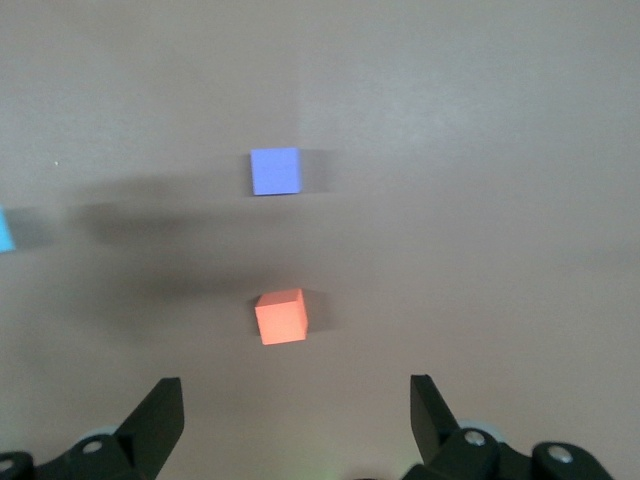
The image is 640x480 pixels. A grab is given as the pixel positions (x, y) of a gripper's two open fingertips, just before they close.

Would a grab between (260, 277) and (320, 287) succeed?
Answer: No

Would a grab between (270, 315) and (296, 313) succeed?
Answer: No

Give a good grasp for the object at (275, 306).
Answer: [[256, 318], [310, 311]]

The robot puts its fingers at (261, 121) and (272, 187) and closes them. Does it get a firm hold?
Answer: No

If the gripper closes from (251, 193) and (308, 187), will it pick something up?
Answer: Yes

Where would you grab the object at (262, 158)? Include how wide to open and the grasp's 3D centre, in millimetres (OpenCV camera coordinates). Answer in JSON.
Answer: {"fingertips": [[249, 172], [307, 169]], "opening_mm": 81, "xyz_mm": [-61, -98, 539]}

